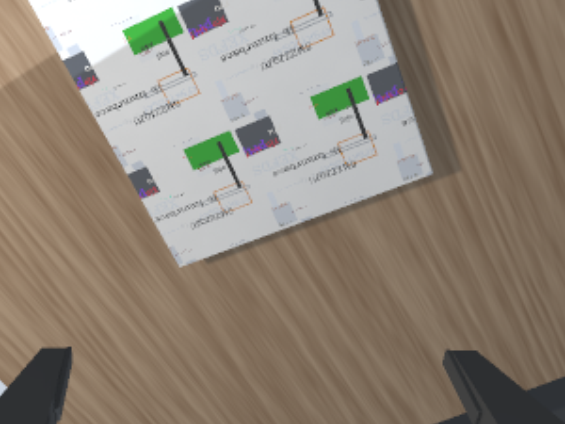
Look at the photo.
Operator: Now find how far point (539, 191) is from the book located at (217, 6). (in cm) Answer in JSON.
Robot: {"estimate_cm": 23.1}
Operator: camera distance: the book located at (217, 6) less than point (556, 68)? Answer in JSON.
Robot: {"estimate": true}
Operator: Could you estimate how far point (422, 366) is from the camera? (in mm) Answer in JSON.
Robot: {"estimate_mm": 494}
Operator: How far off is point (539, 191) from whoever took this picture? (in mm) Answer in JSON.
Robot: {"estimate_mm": 427}
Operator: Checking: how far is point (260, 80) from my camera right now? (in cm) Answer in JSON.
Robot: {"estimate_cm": 35.0}
